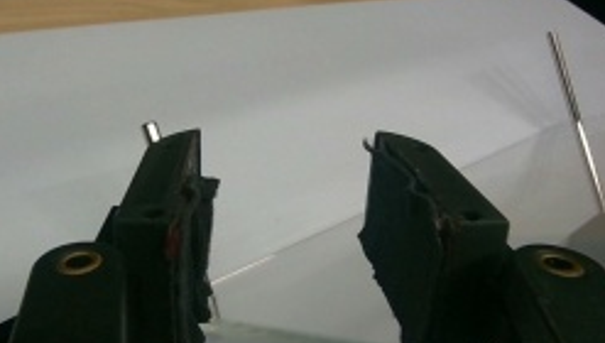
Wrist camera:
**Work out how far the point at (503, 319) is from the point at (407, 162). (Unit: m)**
about 0.031 m

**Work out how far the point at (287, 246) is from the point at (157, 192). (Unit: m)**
about 0.157 m

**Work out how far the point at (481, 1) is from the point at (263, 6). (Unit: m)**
about 0.240 m

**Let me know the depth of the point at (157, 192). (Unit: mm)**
about 81 mm

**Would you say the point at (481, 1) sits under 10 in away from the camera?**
no

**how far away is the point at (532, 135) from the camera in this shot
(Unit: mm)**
about 379 mm

